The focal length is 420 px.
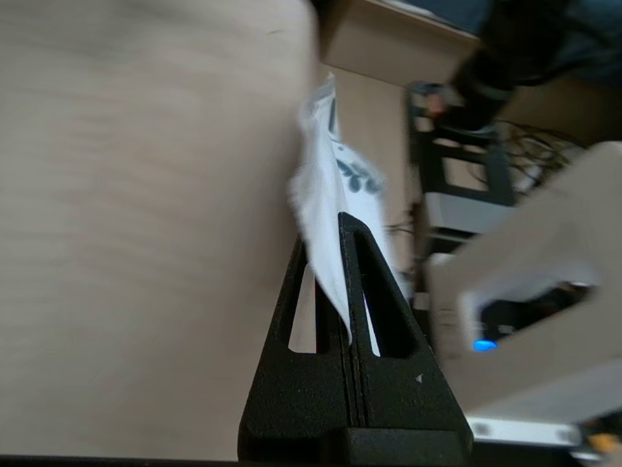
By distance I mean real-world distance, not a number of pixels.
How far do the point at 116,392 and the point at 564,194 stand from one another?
0.328 m

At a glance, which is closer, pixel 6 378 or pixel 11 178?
pixel 6 378

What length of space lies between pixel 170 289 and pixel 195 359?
0.037 metres

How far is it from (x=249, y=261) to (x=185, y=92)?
0.125 metres

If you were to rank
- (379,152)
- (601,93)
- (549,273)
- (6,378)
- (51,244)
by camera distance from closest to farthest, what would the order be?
(6,378) → (51,244) → (549,273) → (379,152) → (601,93)

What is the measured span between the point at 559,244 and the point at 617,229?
5.6cm

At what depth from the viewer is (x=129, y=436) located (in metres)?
0.171

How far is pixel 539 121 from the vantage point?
1.864 m

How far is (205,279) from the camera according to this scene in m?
0.216

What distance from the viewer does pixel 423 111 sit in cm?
62.9

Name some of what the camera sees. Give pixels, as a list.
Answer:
- bag (328, 188)

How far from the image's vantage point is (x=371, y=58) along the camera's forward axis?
1.616 m

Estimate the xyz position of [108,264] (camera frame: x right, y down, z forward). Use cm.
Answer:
(-10.1, 1.6, 20.5)

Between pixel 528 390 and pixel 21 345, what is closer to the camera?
pixel 21 345

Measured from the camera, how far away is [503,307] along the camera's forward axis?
0.504 meters

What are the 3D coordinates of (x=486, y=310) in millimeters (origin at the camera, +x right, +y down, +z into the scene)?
(203, 90, 494)

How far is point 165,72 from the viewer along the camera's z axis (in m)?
0.274

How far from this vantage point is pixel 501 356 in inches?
14.07
